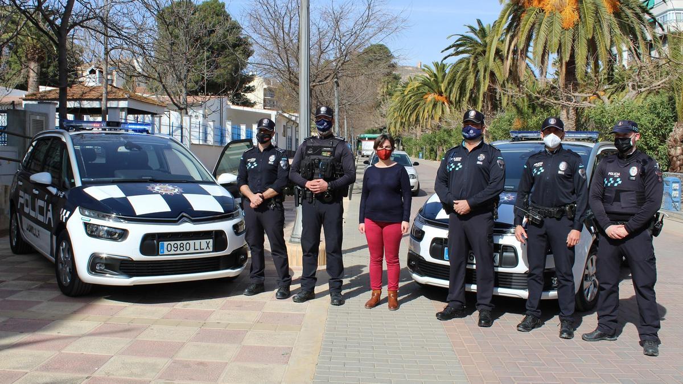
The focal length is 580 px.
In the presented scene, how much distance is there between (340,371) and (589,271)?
123 inches

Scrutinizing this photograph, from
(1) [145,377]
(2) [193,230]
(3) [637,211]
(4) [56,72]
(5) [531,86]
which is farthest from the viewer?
(5) [531,86]

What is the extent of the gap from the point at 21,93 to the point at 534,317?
46.0 metres

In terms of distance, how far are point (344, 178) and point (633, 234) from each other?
266cm

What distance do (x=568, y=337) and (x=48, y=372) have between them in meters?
4.17

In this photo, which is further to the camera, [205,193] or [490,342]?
[205,193]

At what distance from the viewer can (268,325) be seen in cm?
526

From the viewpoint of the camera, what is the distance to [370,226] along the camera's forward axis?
5848mm

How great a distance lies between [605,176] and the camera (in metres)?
4.99

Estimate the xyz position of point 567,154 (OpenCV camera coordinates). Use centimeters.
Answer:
(207, -34, 526)

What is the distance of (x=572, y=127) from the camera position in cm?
2339

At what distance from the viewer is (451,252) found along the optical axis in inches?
218

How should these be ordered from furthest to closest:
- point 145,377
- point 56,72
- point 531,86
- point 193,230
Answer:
point 531,86 → point 56,72 → point 193,230 → point 145,377

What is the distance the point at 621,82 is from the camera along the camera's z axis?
21766 mm

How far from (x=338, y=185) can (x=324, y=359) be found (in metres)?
1.91

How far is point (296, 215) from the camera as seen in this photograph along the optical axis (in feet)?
26.2

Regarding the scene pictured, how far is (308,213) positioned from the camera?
5.97 metres

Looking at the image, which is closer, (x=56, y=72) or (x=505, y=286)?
(x=505, y=286)

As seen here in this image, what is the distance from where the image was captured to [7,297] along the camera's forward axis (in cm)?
580

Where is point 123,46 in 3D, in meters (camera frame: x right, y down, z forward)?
(-4.96, -3.31, 13.14)

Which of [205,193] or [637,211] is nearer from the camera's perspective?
[637,211]

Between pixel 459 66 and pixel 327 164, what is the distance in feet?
105

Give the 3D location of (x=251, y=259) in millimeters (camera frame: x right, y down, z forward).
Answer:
(-995, 751, 6395)
